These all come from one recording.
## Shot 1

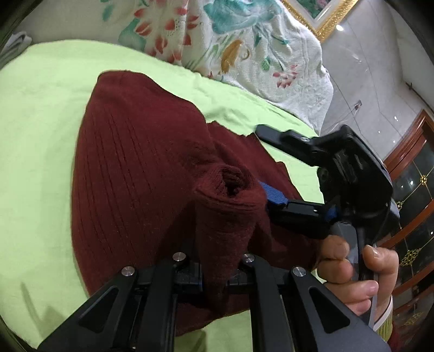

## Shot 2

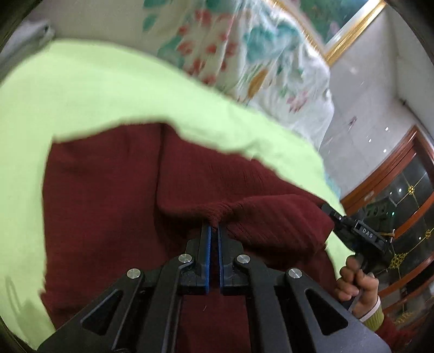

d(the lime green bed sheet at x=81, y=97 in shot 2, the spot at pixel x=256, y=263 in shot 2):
0.280 m
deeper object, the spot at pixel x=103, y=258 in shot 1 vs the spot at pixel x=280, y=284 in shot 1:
the spot at pixel x=103, y=258 in shot 1
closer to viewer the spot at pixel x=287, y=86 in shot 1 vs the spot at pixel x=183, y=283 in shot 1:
the spot at pixel x=183, y=283 in shot 1
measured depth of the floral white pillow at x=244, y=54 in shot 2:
0.362 m
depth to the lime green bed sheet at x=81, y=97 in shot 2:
0.165 m
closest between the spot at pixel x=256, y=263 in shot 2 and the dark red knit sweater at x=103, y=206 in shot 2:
the spot at pixel x=256, y=263 in shot 2
